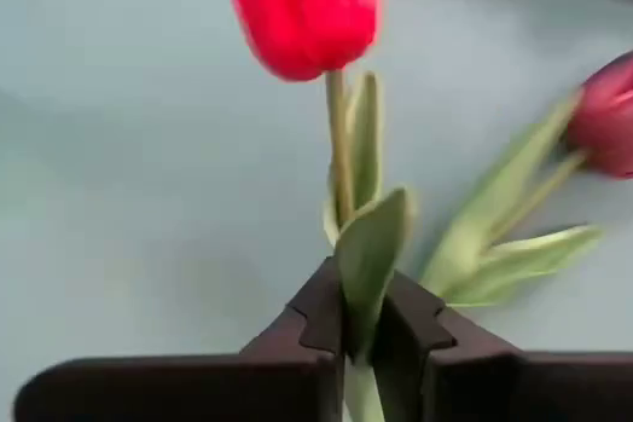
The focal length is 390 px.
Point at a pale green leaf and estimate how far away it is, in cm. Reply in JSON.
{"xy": [494, 197], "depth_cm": 16.5}
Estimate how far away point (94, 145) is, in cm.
17.2
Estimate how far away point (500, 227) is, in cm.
16.9
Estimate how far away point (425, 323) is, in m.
0.067
